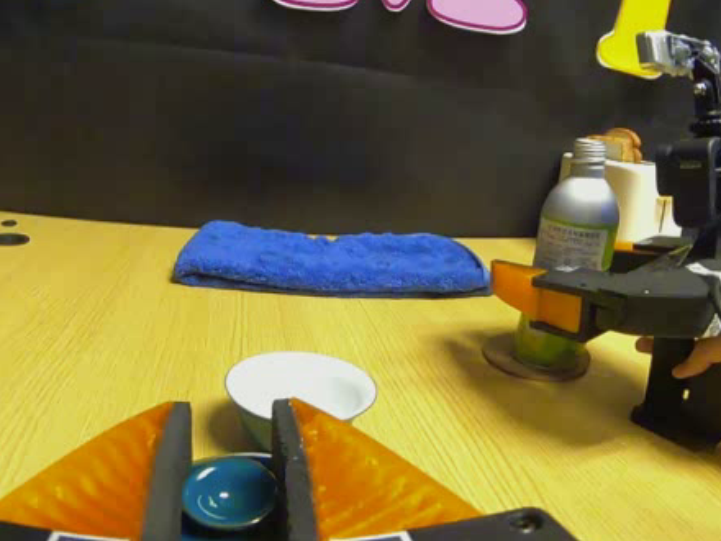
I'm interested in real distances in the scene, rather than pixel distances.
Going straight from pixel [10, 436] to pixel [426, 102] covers 0.63 metres.
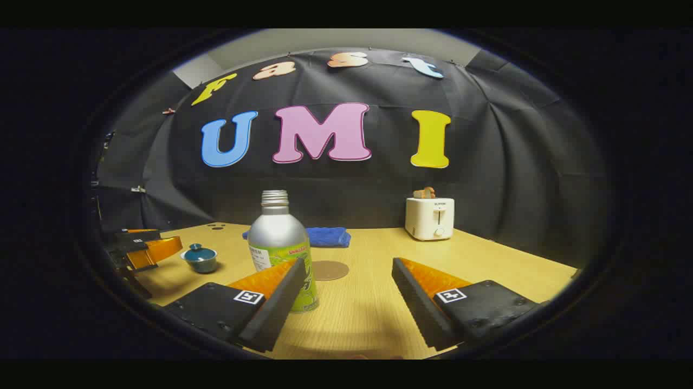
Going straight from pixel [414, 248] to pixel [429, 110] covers 0.59 metres.
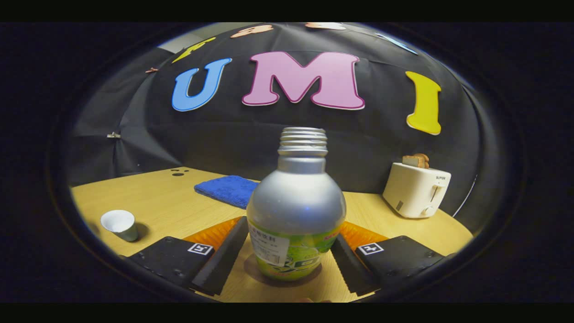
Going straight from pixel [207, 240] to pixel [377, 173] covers 0.49 metres.
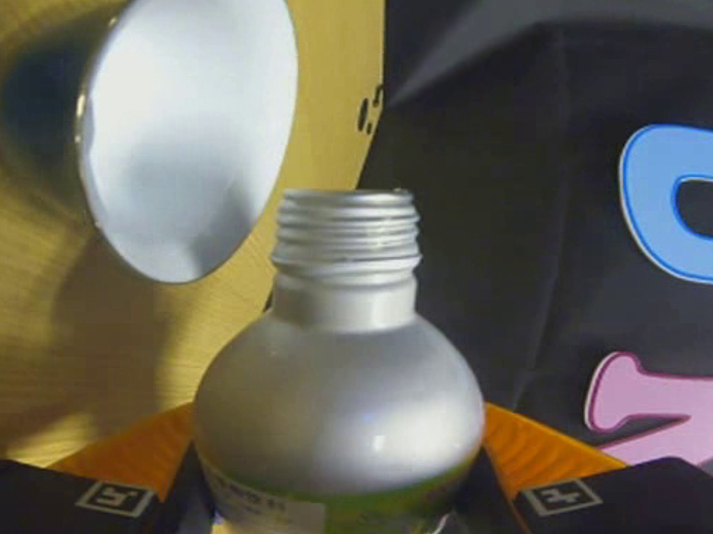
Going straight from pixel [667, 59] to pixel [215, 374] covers 0.80 metres.
